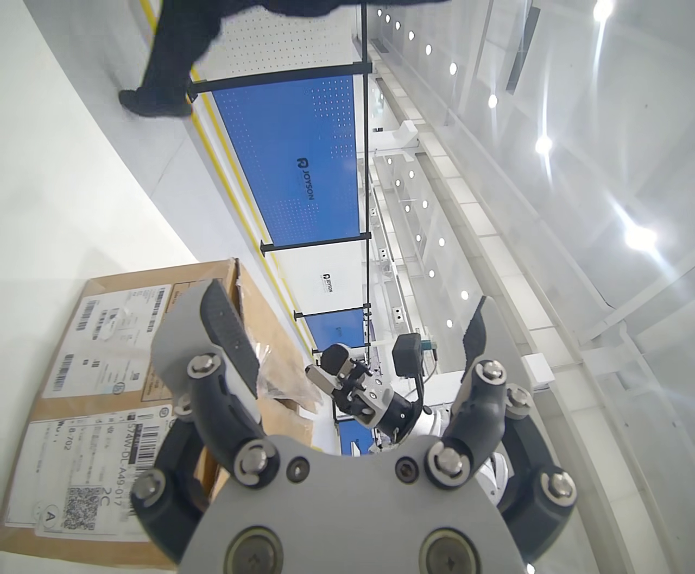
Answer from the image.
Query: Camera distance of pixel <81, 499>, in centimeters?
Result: 14.9
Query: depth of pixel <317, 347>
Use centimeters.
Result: 470.4
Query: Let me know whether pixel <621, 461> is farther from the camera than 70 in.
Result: yep
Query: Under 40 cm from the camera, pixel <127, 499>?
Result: yep
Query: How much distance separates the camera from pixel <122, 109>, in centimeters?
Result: 104.0
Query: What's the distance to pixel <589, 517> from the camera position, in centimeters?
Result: 393.4
